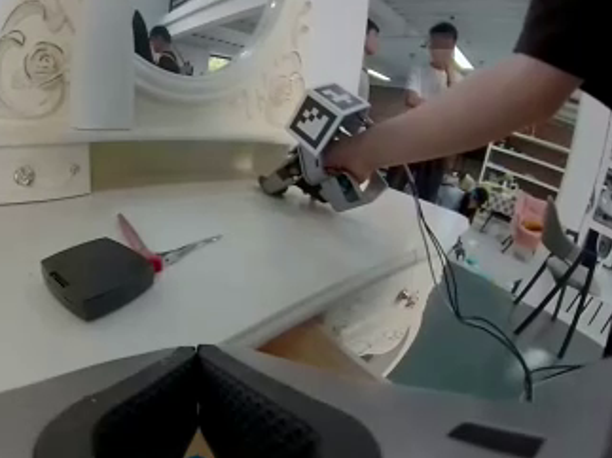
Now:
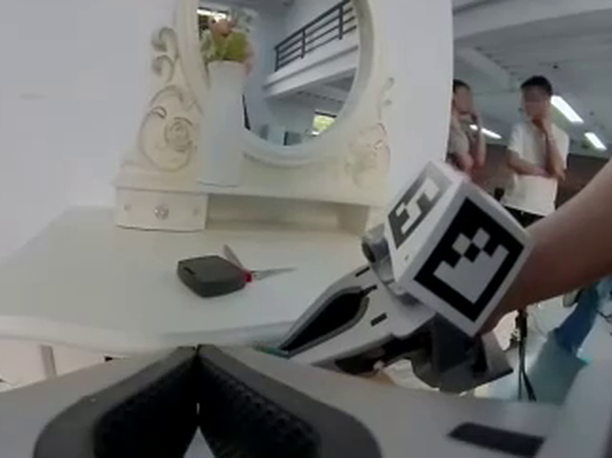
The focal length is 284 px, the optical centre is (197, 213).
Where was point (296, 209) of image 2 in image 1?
[204, 153]
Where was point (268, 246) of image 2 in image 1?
[177, 206]
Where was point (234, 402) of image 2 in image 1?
on the gripper
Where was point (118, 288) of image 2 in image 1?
out of view
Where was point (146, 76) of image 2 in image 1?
out of view
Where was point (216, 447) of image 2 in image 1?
on the gripper
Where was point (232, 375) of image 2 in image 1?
on the gripper
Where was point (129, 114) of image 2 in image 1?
out of view
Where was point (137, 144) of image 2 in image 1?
out of view
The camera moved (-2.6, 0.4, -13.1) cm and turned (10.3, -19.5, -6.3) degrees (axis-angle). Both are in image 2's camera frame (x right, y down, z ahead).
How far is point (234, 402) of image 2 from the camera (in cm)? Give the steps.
In image 1: it moves with the camera, so can't triangulate
Depth: about 7.6 cm
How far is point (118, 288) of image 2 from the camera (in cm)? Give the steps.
In image 1: out of view, so can't triangulate
Depth: about 31.1 cm
